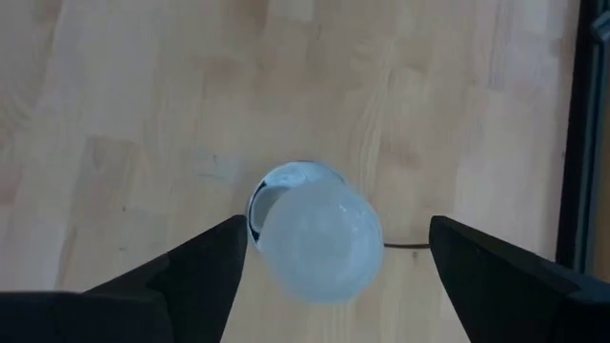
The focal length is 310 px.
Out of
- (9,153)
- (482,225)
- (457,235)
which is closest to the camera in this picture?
(457,235)

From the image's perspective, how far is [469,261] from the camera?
0.083 meters

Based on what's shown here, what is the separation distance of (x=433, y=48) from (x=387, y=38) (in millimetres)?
51

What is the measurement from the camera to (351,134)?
30.1 centimetres

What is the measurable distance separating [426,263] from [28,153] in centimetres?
37.5

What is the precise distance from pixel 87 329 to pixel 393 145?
295mm

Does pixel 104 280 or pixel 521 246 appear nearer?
pixel 104 280

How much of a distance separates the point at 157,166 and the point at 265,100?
0.371ft

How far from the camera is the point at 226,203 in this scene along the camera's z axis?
280 mm

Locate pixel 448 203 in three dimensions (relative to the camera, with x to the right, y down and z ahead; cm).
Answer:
(14.5, 3.1, 31.7)

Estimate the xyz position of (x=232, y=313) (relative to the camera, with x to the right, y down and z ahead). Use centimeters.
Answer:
(-6.9, 12.7, 27.8)

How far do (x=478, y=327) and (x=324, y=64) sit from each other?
266 millimetres

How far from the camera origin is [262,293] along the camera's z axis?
0.928 ft

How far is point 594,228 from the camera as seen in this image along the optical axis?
0.330m

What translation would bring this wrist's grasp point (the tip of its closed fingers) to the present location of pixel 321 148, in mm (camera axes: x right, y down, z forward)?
(3, -42, 186)

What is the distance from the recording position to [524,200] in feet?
1.077

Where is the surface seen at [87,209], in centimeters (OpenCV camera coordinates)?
(-18.8, 3.1, 26.1)

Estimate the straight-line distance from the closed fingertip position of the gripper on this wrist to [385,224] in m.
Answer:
0.210

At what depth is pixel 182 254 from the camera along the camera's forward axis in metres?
0.075

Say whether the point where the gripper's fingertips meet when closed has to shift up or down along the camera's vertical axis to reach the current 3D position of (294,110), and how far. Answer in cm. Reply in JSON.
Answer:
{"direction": "up", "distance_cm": 7.8}

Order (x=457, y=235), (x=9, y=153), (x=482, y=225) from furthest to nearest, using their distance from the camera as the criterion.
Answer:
(x=482, y=225)
(x=9, y=153)
(x=457, y=235)

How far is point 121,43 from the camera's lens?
27.3cm

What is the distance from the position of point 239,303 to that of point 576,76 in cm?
43.3

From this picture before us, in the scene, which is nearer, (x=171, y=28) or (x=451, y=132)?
(x=171, y=28)

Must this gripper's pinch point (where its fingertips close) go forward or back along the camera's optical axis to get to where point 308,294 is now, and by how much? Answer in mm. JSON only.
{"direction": "forward", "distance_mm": 42}

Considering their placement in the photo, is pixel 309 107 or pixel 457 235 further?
pixel 309 107

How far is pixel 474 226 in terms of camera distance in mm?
321
